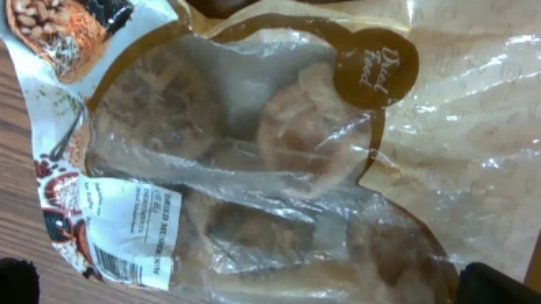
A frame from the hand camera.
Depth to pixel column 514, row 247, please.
It's roughly 12.2 cm from the lens.
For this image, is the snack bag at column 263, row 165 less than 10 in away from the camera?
Yes
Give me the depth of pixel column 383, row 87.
It's roughly 12.0 cm from the lens.
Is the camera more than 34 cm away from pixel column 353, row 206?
No
